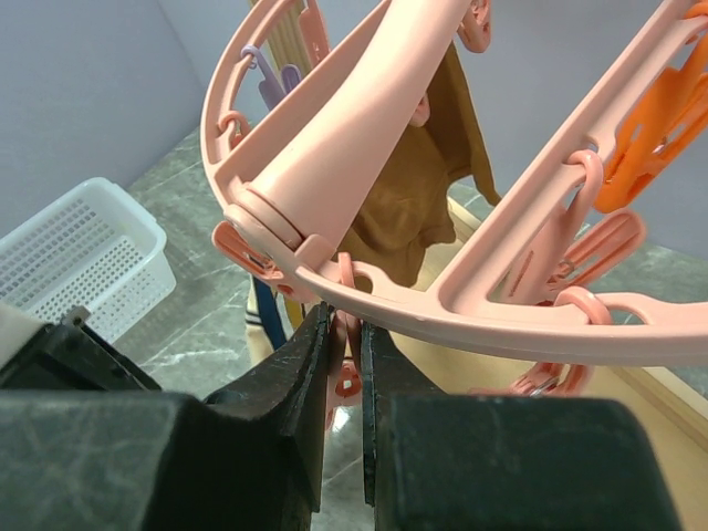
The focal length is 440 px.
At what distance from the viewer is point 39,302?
70.5cm

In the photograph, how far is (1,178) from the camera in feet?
2.29

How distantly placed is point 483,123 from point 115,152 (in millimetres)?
684

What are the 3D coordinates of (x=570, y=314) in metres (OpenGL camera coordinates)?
(0.045, -0.011, -0.094)

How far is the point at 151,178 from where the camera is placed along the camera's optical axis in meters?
0.85

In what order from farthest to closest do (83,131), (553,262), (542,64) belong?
(83,131)
(542,64)
(553,262)

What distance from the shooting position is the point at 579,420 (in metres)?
0.03

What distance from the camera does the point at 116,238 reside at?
0.75 m

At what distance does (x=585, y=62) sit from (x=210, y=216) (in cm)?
59.1

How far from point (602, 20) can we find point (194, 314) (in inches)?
23.66

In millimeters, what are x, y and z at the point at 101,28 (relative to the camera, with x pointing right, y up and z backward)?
(-447, 402, -735)

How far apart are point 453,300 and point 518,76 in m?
0.47

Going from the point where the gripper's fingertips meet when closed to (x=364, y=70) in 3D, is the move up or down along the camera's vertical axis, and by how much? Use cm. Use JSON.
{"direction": "up", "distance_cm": 7.9}

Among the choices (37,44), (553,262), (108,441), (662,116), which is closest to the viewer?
(108,441)

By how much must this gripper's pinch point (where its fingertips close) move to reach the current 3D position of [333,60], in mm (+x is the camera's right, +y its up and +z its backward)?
(-7, 104, -34)

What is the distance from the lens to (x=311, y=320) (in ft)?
0.42

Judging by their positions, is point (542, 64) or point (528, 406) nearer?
point (528, 406)

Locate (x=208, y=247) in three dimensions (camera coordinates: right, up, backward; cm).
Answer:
(-25.0, 2.6, -70.2)

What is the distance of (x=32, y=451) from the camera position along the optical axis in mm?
31

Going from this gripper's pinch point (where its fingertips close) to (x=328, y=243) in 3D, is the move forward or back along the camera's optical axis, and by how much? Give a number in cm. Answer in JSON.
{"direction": "back", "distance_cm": 2.2}

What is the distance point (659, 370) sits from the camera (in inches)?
16.05

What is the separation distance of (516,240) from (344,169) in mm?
53

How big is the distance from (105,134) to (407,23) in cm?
84.0

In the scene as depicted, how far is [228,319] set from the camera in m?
0.61

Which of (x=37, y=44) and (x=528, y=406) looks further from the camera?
(x=37, y=44)

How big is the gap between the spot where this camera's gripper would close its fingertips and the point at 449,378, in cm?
36.9

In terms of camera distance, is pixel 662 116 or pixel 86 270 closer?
pixel 662 116
